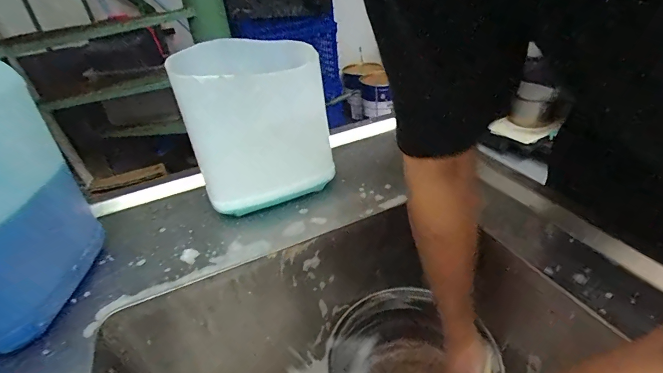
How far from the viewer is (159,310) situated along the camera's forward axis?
18.03 inches

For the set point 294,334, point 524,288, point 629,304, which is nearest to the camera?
point 629,304

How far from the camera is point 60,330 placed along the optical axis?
40.6 cm

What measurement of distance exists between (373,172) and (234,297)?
28.2cm

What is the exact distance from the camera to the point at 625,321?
0.355 m

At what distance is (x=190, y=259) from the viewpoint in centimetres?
48.5

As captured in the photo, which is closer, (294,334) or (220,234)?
(220,234)

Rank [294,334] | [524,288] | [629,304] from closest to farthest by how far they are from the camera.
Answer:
[629,304] < [524,288] < [294,334]

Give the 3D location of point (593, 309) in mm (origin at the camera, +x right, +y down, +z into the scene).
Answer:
(263, 124, 375)

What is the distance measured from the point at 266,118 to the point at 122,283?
0.895 ft

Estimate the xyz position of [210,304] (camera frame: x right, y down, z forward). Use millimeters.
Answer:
(-158, 154, 487)

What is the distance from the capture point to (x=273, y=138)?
493 mm

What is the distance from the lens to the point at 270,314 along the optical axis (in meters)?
0.542

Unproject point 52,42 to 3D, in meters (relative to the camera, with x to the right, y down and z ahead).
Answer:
(-0.259, -0.134, 0.346)

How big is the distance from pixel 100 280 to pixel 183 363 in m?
0.160

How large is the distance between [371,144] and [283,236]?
0.269 meters

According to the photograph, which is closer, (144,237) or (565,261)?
(565,261)

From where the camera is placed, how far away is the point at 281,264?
1.635ft

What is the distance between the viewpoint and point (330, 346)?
556 millimetres

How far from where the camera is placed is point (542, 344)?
0.483 m

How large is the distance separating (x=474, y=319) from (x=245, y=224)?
0.350m

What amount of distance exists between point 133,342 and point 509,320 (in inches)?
19.34
